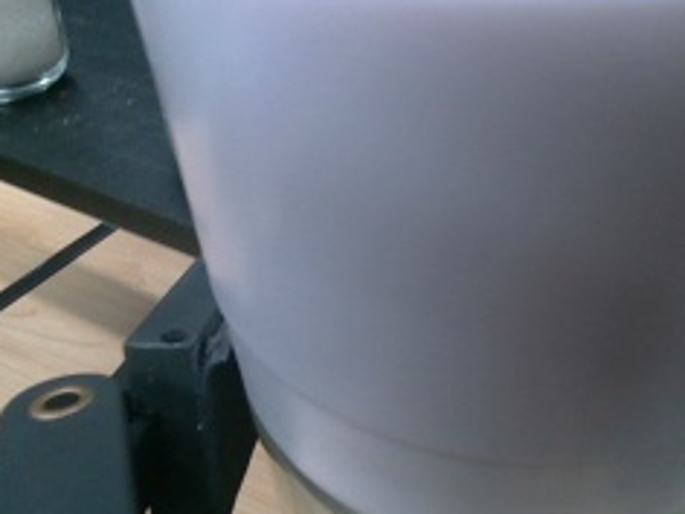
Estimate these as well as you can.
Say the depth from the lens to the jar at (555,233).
The camera is 0.04 meters from the jar at (555,233).
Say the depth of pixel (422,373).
The camera is 0.05 meters from pixel (422,373).
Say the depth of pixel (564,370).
The camera is 0.05 meters from pixel (564,370).
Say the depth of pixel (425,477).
The camera is 0.06 meters from pixel (425,477).
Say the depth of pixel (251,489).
The camera is 0.34 meters from pixel (251,489).
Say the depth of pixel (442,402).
The camera is 0.05 meters from pixel (442,402).
